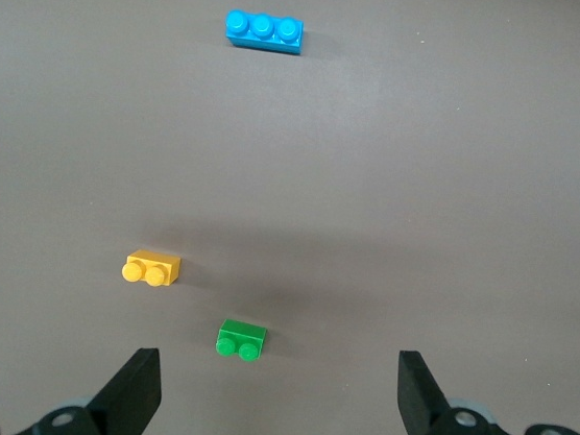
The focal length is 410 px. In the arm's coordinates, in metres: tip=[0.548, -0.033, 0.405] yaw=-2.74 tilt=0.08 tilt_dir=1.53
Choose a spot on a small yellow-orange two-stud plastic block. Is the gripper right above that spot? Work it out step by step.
Small yellow-orange two-stud plastic block: at (151, 267)
Spot straight below the gripper: (309, 202)
Error right in the image: about -0.213 m
Error up in the image: about -0.076 m
Image right, in the arm's axes = (cos(yaw), sin(yaw)) = (cos(-2.74), sin(-2.74)) = (-0.920, -0.391)
Image up, in the arm's axes = (-sin(yaw), cos(yaw)) = (0.391, -0.920)
Move = error right * image right + error up * image up = -0.213 * (-0.920, -0.391) + (-0.076) * (0.391, -0.920) = (0.166, 0.153) m
Target = tip + move = (0.548, -0.033) + (0.166, 0.153) = (0.714, 0.120) m
Distance to move = sqrt(0.166^2 + 0.153^2) = 0.226 m
Lined up (within 0.02 m)? 0.226 >= 0.02, so no
